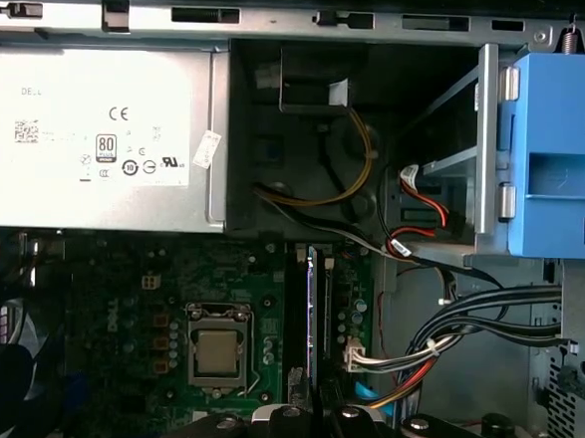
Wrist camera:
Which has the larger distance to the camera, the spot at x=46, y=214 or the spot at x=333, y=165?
The spot at x=333, y=165.
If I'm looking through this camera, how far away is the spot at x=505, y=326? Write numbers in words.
Nine inches.
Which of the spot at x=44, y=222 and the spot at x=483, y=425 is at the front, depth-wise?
The spot at x=44, y=222.
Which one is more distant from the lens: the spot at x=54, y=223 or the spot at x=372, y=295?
The spot at x=372, y=295.
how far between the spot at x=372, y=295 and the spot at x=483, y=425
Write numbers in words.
Five inches.
